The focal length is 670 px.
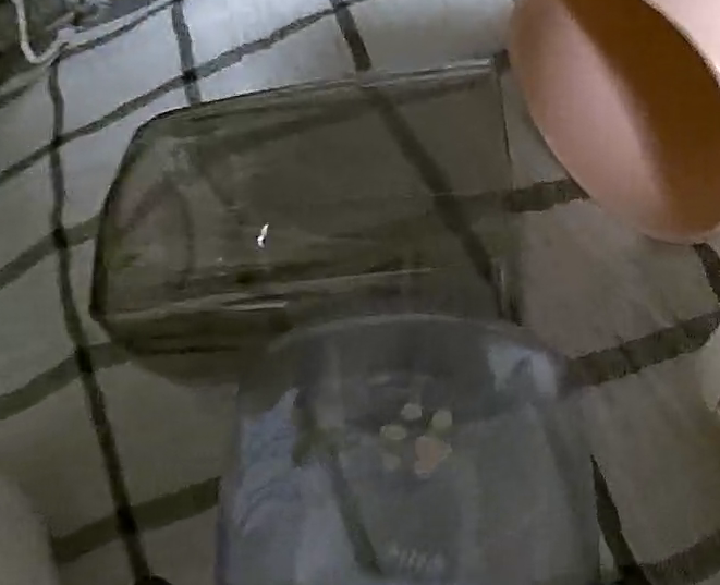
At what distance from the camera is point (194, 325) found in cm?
13.9

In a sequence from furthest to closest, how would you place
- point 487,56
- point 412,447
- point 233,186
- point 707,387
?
1. point 487,56
2. point 233,186
3. point 707,387
4. point 412,447

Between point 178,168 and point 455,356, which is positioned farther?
point 178,168

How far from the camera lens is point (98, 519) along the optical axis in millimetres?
171

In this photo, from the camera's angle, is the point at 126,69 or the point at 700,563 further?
the point at 126,69

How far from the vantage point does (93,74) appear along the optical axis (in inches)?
10.13

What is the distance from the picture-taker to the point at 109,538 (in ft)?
0.549

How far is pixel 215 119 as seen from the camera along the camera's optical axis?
0.154 m

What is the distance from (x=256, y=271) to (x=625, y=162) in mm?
103

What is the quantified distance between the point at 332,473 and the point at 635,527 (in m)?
0.086

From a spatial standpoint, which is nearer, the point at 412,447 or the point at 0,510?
the point at 412,447

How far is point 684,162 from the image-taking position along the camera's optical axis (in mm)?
158

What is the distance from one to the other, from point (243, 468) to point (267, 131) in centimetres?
8.1

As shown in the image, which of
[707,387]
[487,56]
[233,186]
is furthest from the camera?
[487,56]

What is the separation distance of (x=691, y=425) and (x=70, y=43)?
0.937 feet

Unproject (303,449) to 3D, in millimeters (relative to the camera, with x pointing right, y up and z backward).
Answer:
(-8, -23, -95)

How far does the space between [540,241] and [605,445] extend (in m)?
0.057

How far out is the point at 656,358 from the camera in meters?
0.154

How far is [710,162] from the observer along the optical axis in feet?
0.496

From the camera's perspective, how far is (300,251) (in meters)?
0.136

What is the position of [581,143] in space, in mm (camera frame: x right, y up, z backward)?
(60, 43, -176)

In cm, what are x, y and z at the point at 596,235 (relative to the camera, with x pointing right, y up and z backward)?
(6.3, 1.7, -17.3)

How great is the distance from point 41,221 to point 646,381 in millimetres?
207
